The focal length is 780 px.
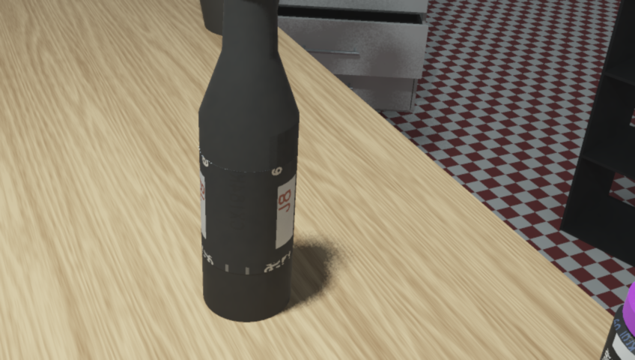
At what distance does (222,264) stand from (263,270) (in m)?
0.03

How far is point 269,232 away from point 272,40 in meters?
0.12

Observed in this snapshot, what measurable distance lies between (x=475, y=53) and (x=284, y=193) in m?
2.43

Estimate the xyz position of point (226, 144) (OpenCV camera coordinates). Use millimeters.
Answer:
(-52, -20, 443)

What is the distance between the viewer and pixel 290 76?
0.84 meters

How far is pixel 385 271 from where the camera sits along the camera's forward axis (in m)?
0.56

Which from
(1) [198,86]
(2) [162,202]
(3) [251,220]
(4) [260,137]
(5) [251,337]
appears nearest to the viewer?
(4) [260,137]

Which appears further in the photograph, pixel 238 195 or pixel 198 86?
pixel 198 86

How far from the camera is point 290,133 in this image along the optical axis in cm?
45.2

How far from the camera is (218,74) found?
439 mm

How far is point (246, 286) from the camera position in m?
0.49

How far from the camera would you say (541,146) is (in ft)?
7.28

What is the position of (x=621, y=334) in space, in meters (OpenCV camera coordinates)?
(0.157, 0.079, 0.403)

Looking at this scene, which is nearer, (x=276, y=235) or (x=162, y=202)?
(x=276, y=235)

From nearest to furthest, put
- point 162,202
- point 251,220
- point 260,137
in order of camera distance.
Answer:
point 260,137
point 251,220
point 162,202

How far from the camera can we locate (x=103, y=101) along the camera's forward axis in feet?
2.52

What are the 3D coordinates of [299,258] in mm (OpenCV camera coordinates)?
(-13, 57, 572)

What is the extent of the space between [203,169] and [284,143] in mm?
54

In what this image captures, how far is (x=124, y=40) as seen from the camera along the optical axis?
90.0 centimetres

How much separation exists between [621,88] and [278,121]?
1.50m

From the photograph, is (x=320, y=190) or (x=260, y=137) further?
(x=320, y=190)

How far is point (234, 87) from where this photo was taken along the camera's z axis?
433 millimetres

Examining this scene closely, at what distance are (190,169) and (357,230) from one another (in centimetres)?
16.1
